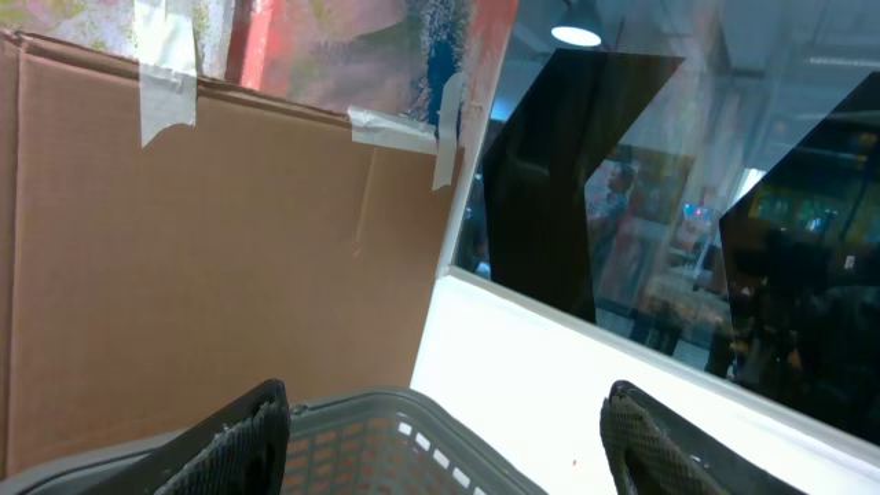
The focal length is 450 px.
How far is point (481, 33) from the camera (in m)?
0.737
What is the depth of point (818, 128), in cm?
56.3
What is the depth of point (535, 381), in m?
0.765
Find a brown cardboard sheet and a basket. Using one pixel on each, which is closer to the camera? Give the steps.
Brown cardboard sheet: pixel (227, 248), depth: about 51.0 cm
Basket: pixel (380, 442), depth: about 59.2 cm
Compare the depths: 51.0 < 59.2
Answer: brown cardboard sheet
